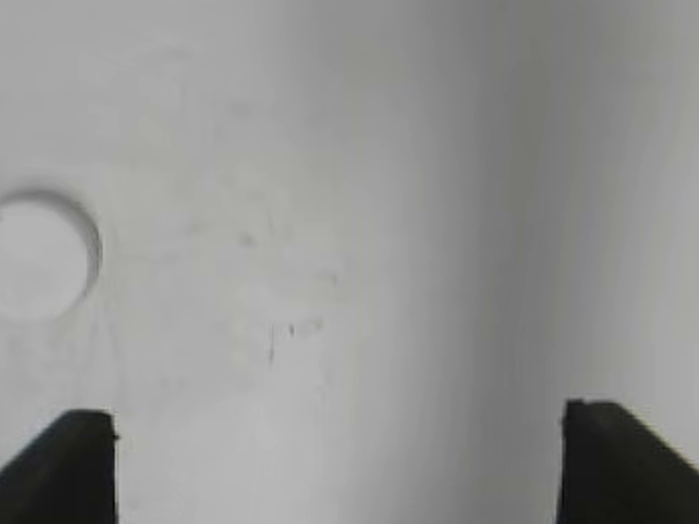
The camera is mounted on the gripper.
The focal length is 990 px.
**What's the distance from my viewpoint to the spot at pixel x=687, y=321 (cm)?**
30.8 cm

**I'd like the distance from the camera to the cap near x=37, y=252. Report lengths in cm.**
31.6 cm

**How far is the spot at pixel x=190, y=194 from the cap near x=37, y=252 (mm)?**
53 mm

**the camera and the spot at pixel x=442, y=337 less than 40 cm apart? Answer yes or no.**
yes

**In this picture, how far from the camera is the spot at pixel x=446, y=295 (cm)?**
31.1 cm

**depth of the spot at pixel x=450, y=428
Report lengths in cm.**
31.9 cm

